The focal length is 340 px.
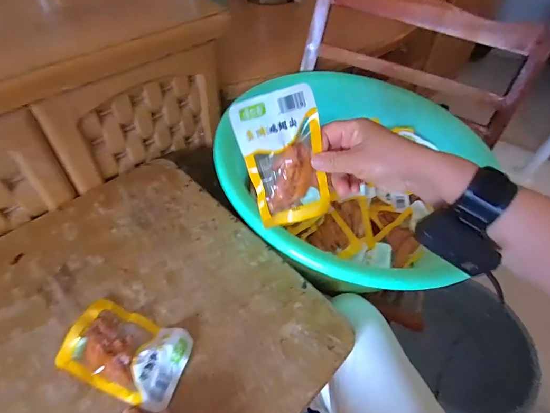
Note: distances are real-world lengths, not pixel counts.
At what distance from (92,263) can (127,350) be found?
0.141 meters

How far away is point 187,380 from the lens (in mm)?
373

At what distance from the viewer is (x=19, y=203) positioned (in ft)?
1.571

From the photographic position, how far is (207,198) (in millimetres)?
543

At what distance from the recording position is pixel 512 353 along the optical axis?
789 millimetres

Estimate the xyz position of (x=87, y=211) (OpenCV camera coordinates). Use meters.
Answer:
(-0.283, 0.007, 0.515)

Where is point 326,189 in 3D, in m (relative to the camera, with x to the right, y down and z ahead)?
(0.057, -0.019, 0.373)

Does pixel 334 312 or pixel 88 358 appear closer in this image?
pixel 88 358

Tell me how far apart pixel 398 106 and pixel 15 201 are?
0.676 m

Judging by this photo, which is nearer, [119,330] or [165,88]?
[119,330]

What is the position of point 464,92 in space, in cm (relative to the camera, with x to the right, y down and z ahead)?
(34.5, -20.7, 61.0)

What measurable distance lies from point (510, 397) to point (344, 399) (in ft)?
1.898

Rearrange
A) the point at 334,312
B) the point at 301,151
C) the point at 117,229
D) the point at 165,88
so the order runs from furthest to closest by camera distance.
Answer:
the point at 165,88 → the point at 117,229 → the point at 334,312 → the point at 301,151

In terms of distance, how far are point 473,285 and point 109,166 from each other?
0.860 meters

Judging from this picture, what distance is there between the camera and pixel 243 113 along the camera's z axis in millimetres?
324

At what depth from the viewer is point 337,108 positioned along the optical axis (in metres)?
0.707

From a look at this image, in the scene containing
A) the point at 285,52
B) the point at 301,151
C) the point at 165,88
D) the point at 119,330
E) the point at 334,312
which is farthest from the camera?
the point at 285,52

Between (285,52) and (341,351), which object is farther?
(285,52)

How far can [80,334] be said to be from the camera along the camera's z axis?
38.8 cm

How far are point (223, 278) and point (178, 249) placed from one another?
0.260 ft

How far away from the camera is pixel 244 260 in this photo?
1.558ft

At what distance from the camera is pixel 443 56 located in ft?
4.283

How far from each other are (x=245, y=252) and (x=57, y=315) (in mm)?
238
